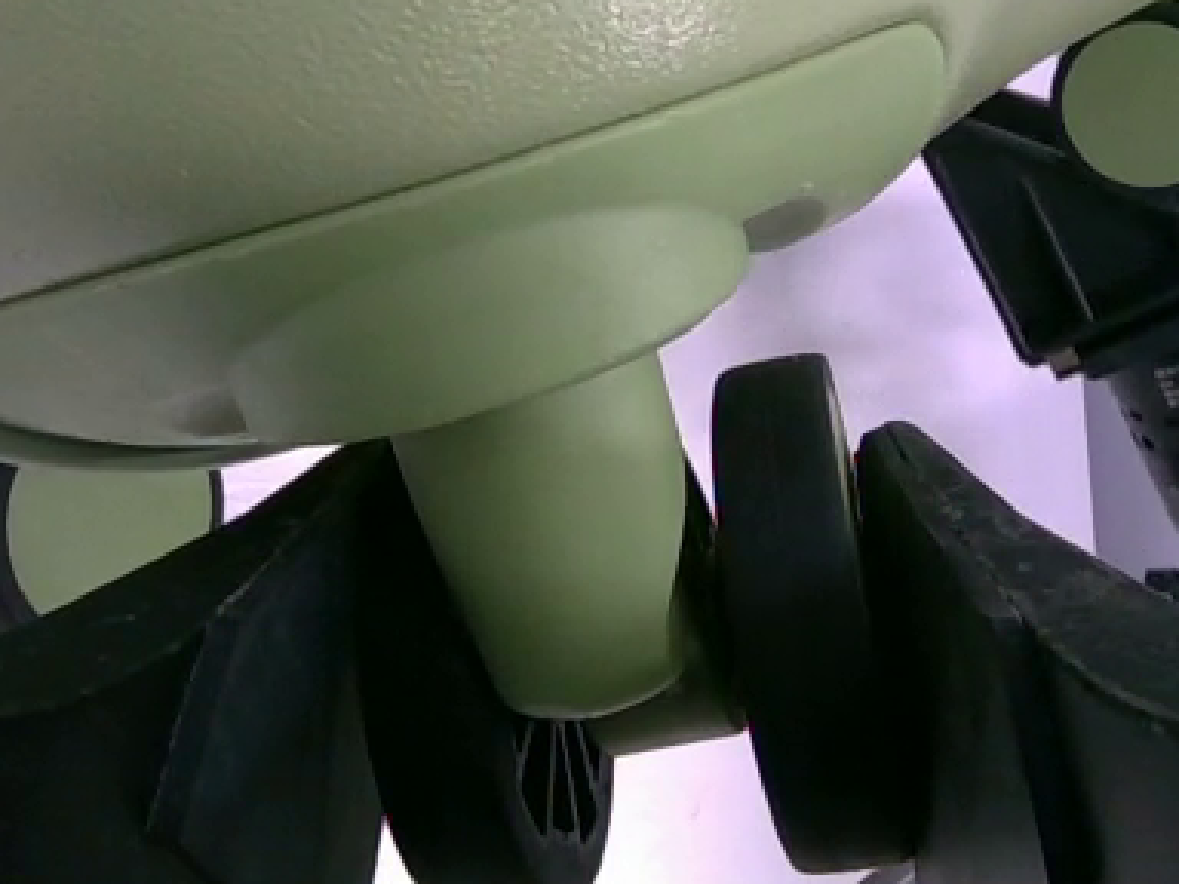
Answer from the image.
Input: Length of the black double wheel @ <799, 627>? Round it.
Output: 5 cm
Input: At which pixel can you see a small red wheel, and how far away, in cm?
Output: This image doesn't seem to have a small red wheel in it.
